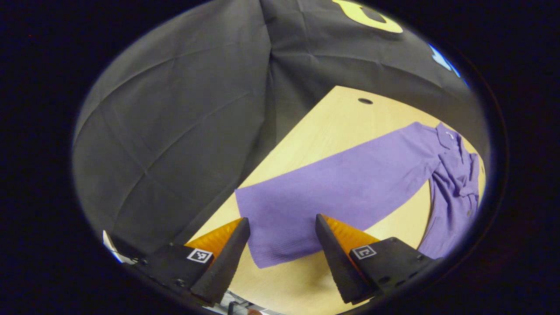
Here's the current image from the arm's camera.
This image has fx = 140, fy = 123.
<question>Depth-wise, how much farther is the point at (233,84) than the point at (387,148) in cm? Number only.</question>
<answer>36.9</answer>
<question>How far away does the point at (330,220) sit from the point where this was shot in cm? Number only.</question>
<answer>12.5</answer>
<question>How far is the point at (233,84) located from the point at (366,153) in cm? Number only.</question>
<answer>69.3</answer>
<question>From this vantage point, how far off is the point at (340,187) in cm? Number only.</question>
<answer>18.4</answer>
<question>For my depth test, please say which of the point at (191,128) and the point at (366,153) is the farther object.</question>
<answer>point at (191,128)</answer>
<question>Not the pixel distance, the real one: how far is the point at (330,220) from the point at (184,137) in cm? Number only.</question>
<answer>61.9</answer>
<question>Estimate depth: the point at (184,137). Answer in cm. Number only.</question>
<answer>49.6</answer>
